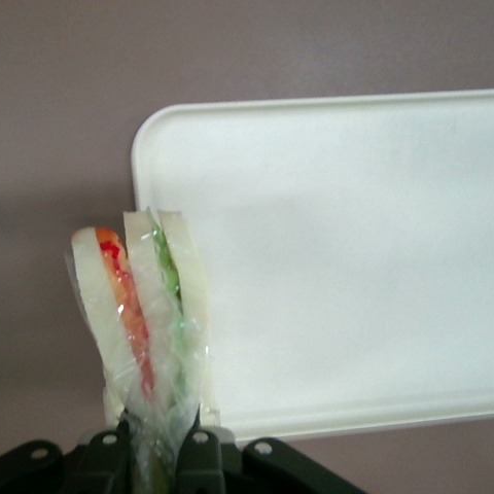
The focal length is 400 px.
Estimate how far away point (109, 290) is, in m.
0.15
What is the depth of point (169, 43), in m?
0.26
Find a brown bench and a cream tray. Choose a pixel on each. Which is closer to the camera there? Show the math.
Brown bench: pixel (9, 124), depth ≈ 26.6 cm
Cream tray: pixel (368, 257), depth ≈ 30.8 cm
Compare the depths: 26.6 < 30.8
Closer to the camera: brown bench
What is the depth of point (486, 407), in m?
0.35
